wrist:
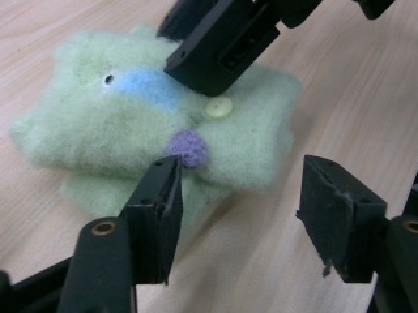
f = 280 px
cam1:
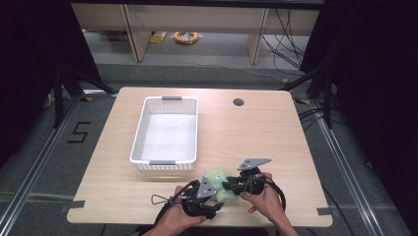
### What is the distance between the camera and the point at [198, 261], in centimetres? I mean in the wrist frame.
Depth: 12 cm.

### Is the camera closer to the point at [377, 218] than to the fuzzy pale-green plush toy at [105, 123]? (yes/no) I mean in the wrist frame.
yes

